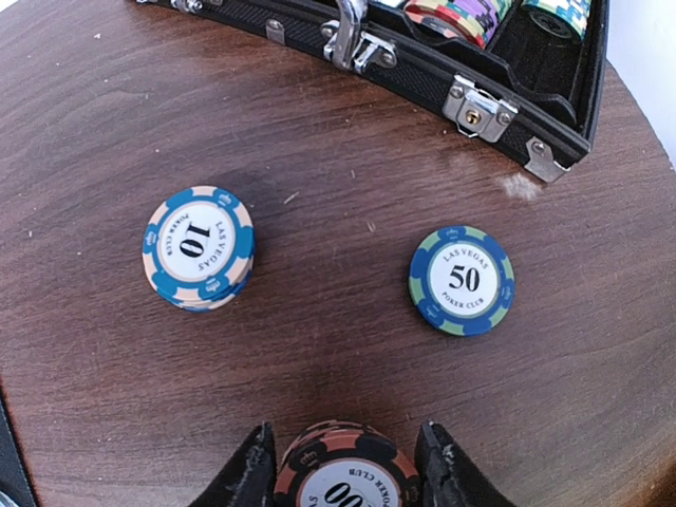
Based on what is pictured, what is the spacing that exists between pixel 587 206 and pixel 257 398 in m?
0.161

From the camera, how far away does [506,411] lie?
0.113 metres

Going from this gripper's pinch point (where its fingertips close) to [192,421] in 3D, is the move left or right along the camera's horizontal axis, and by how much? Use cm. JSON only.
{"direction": "left", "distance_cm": 5.4}

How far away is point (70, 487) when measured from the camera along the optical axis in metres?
0.095

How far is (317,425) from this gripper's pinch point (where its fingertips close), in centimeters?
1.8

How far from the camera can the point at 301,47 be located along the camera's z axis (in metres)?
0.152

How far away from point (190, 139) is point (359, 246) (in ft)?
0.283

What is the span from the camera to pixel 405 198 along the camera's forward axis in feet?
0.445

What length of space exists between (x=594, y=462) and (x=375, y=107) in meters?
0.181

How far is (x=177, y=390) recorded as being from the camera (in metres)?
0.111

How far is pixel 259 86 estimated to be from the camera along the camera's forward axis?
5.90 inches

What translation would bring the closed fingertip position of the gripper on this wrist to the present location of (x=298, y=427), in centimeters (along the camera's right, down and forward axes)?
(-1.7, 0.5, 1.8)

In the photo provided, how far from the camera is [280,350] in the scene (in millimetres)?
118

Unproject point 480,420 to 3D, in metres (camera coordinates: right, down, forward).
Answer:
(0.049, 0.061, 0.112)

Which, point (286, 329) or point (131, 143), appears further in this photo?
point (131, 143)

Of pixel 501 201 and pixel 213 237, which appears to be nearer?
pixel 213 237

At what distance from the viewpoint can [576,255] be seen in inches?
5.17

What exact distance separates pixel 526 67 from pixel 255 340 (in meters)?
0.182

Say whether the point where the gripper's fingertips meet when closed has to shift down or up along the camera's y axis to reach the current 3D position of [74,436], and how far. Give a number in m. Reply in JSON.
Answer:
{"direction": "down", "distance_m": 0.020}

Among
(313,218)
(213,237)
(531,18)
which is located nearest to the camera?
(213,237)

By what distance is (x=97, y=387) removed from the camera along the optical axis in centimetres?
10.9

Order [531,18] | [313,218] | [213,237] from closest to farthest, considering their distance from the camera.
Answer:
[213,237]
[313,218]
[531,18]

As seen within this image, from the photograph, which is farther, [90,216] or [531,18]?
[531,18]

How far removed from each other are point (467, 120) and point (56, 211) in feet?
0.600

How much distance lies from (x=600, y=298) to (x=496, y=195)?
6.5cm

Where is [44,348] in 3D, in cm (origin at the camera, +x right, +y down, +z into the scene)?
(-12.6, 4.1, 11.1)

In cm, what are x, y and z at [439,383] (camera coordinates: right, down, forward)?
(3.4, 4.6, 11.6)
